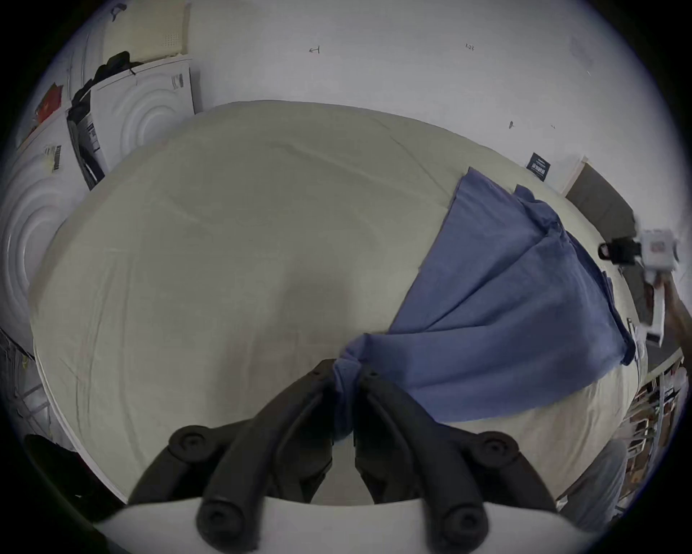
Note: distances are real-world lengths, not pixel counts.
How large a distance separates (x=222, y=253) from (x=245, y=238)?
0.076ft

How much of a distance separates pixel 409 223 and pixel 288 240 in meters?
0.12

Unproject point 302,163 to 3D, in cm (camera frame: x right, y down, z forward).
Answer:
(-5.8, -15.4, 24.2)

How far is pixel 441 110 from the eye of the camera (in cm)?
65.8

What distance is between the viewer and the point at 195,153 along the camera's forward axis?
0.26m

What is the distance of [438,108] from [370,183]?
0.87 m

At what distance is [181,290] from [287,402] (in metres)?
0.12

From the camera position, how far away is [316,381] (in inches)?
3.38

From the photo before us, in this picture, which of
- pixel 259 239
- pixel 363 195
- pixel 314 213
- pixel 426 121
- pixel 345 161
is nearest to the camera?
pixel 259 239

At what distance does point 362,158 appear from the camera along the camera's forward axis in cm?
27.2

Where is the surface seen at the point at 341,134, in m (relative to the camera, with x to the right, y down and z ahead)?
(-0.010, -0.286, 0.343)

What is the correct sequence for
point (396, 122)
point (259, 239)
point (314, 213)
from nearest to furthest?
point (259, 239), point (314, 213), point (396, 122)

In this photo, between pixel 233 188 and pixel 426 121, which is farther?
pixel 426 121

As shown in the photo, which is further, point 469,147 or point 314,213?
point 469,147

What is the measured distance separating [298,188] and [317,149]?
4.93 inches

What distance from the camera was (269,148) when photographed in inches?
10.60

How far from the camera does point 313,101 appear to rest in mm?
695

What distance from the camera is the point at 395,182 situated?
0.788ft

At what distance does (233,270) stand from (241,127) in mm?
441

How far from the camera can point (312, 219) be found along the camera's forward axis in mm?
178

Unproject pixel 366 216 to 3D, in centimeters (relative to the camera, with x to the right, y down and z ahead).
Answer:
(1.9, -5.8, 18.8)

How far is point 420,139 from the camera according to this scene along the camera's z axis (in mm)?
432

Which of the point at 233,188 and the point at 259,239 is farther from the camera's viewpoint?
the point at 233,188
